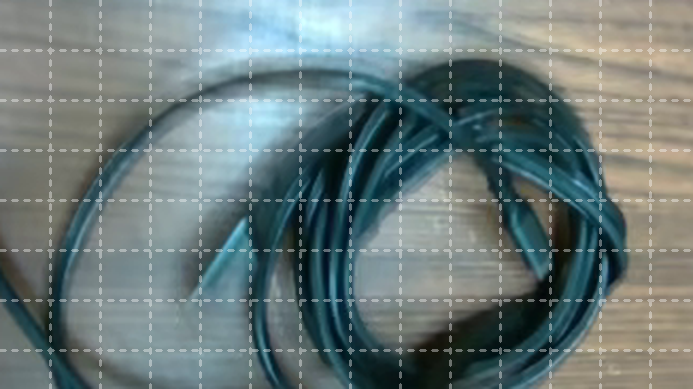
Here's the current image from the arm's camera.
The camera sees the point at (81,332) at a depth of 20cm.
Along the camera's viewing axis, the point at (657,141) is 24cm out.
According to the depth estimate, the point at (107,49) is 19cm from the camera.
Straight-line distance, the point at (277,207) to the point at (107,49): 6cm.
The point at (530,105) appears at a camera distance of 22cm.
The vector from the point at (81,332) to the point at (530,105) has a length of 15cm.
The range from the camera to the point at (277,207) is 20cm.
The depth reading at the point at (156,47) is 19cm.
